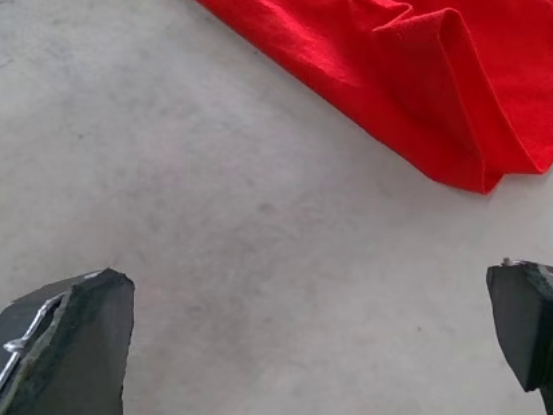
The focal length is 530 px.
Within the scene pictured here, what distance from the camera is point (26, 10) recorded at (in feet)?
0.743

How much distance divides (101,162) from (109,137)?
0.012m

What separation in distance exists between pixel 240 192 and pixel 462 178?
0.086m

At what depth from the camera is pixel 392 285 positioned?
7.14 inches

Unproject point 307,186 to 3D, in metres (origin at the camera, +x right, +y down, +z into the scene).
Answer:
(0.011, -0.008, 0.198)

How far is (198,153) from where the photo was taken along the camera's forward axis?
0.202 meters

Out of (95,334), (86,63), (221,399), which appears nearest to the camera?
(95,334)

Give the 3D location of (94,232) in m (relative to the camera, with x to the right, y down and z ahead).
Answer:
(-0.063, 0.009, 0.181)

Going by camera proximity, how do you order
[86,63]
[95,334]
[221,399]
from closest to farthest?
[95,334] → [221,399] → [86,63]

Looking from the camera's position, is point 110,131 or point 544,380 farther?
point 110,131

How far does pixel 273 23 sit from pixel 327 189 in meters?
0.083

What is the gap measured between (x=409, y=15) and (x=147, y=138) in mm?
120

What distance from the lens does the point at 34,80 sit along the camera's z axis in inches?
8.26

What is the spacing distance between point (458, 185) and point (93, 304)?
0.162m

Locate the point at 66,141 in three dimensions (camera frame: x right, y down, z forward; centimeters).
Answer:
(-8.0, -2.5, 19.7)

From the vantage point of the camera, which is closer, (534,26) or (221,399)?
(221,399)

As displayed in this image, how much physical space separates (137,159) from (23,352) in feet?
0.456

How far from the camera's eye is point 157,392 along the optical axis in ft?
0.512

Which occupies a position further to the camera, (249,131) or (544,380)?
(249,131)

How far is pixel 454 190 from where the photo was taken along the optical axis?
0.669 ft

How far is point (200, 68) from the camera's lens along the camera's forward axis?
0.222m

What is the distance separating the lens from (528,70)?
24.5 cm

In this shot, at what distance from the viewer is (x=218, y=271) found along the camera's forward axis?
0.583 feet
